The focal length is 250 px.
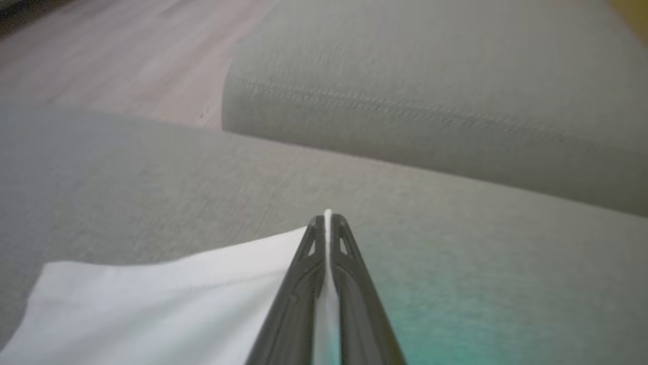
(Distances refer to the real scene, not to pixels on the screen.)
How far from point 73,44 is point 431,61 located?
1756 mm

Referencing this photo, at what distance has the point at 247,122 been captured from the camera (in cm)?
29.5

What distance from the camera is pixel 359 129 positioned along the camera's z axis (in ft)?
0.859

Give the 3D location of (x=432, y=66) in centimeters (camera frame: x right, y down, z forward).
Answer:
(11.0, -13.9, 25.2)

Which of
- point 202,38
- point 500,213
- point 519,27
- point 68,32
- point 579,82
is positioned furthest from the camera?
point 68,32

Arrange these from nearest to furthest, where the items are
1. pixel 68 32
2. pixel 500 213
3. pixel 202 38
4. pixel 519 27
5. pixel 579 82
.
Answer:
pixel 500 213
pixel 579 82
pixel 519 27
pixel 202 38
pixel 68 32

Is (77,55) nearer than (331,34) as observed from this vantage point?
No

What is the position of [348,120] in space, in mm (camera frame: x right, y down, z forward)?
(25, -87, 261)

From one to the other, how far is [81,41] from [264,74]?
1.604 meters

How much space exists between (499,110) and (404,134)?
87 mm

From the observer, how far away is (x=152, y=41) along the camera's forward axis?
1.103 m

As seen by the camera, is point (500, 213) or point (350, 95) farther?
point (350, 95)

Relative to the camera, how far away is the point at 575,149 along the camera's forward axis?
0.220m

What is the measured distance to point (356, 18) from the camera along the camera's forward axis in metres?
0.301

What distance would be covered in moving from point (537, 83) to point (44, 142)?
41.7cm

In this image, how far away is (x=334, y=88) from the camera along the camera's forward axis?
260mm

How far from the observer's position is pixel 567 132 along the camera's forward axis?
218 millimetres

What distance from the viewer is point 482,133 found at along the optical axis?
0.235 m

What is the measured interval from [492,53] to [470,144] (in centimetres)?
10.5

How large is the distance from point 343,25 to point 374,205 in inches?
10.53

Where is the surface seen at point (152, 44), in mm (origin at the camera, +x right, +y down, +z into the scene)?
(-776, -717, 1092)

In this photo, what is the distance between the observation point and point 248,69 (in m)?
0.295

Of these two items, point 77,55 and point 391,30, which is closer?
point 391,30
